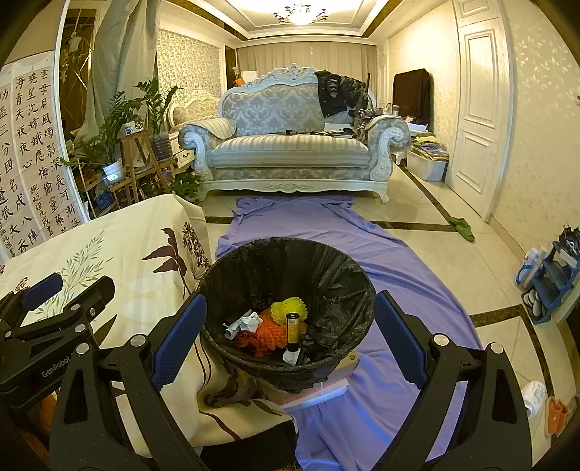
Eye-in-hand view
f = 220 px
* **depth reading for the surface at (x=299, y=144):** 1.6 metres.
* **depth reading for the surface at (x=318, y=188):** 1.7 metres.
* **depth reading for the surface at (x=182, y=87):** 2.8 metres.
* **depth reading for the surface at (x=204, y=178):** 1.8 metres.
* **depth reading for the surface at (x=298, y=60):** 4.4 metres.
